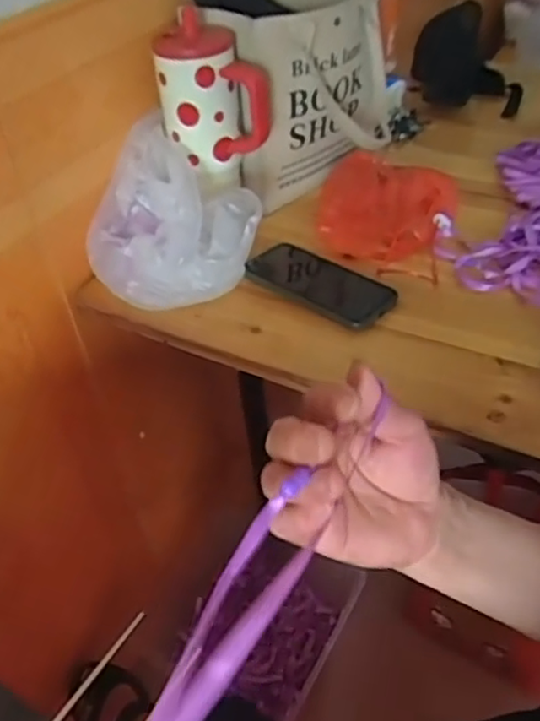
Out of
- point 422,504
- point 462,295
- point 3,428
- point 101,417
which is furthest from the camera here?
point 101,417

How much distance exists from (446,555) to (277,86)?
0.590 m

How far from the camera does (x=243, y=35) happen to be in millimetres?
725

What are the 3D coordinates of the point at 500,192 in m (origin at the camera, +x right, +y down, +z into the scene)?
(0.298, -0.217, 0.856)

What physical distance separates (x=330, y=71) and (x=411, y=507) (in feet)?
1.981

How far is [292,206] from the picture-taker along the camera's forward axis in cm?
86.5

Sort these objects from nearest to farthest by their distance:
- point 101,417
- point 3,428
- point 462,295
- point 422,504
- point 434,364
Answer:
point 422,504, point 434,364, point 462,295, point 3,428, point 101,417

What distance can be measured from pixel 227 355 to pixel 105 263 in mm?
181

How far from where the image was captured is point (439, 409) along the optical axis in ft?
1.925

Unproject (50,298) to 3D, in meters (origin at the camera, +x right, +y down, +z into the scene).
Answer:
(-0.247, -0.070, 0.757)

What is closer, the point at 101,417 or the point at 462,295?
the point at 462,295

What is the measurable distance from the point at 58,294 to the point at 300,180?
13.54 inches

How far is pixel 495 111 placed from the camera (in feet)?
3.472

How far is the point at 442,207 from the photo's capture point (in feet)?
2.751

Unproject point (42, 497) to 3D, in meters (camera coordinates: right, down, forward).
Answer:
(-0.304, 0.184, 0.897)

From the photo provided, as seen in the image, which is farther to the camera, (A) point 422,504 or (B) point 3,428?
(B) point 3,428

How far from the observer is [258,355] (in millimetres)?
662

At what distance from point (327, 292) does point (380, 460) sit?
0.667 m

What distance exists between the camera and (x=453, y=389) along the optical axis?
0.605 metres

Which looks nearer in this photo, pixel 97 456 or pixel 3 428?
pixel 3 428

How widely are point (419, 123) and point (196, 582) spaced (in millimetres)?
877

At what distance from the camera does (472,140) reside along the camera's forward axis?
39.29 inches

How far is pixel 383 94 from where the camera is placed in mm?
964
